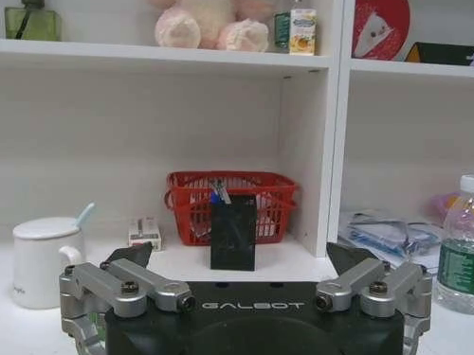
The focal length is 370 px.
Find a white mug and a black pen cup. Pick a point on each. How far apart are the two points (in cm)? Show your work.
White mug: pixel (45, 261), depth ~ 45.3 cm
Black pen cup: pixel (233, 233), depth ~ 57.7 cm
Difference in the image plane ~ 23.6 cm
Depth difference = 57.7 - 45.3 = 12.4 cm
Total distance = sqrt(difference in the image plane**2 + depth difference**2) = sqrt(23.6**2 + 12.4**2) = 26.7 cm
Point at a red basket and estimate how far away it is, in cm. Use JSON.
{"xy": [198, 209], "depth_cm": 66.9}
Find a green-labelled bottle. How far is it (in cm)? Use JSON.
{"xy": [464, 246], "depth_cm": 47.1}
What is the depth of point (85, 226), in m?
0.783
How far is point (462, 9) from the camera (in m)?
0.889
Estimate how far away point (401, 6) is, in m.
0.780
